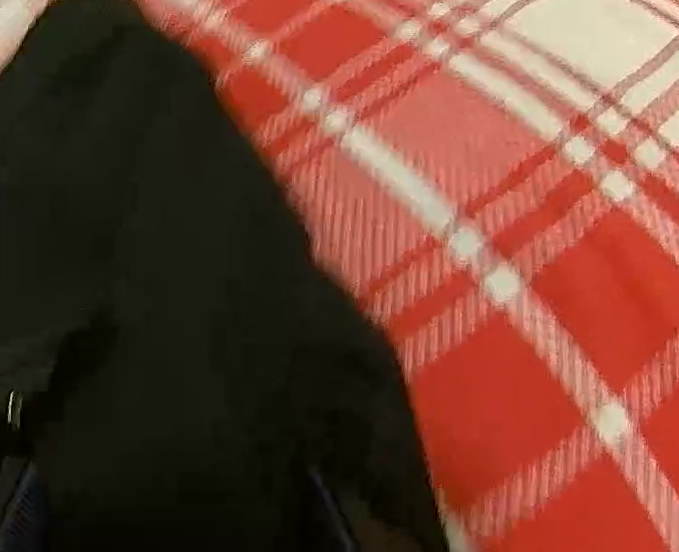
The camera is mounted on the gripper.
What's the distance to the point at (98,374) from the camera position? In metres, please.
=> 0.155m
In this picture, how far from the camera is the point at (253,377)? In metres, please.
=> 0.140m
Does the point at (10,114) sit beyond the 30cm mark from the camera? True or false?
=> false
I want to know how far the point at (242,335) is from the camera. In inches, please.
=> 5.7in
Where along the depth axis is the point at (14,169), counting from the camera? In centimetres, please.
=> 20.5cm
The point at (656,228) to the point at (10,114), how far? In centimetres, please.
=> 23.0cm
